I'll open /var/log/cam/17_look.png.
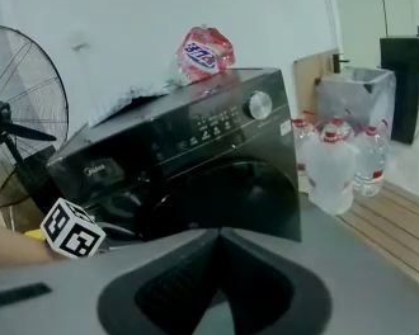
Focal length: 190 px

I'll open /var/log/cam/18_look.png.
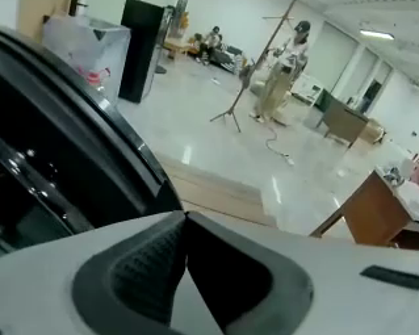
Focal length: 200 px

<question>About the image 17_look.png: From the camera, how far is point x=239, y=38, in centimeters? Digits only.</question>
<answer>106.6</answer>
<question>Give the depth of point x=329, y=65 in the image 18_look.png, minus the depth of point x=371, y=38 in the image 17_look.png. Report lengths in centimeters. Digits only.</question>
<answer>330.7</answer>
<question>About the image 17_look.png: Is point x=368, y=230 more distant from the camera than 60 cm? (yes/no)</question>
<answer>yes</answer>
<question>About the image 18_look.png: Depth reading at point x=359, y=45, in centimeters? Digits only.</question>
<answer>451.4</answer>
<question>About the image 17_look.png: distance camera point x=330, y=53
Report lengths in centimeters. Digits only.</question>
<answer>134.2</answer>
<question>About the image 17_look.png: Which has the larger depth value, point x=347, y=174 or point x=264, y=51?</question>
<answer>point x=264, y=51</answer>
